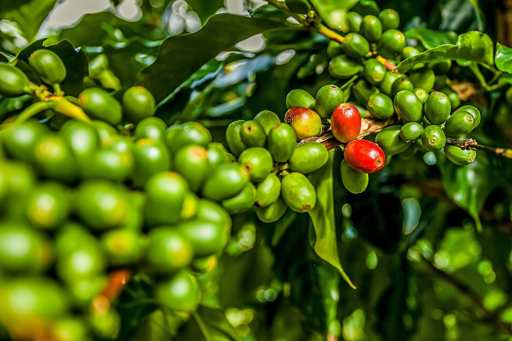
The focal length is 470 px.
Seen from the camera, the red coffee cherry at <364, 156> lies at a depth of 7 inches.
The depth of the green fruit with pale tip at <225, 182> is 5 inches.
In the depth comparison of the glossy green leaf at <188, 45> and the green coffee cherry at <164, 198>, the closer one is the green coffee cherry.
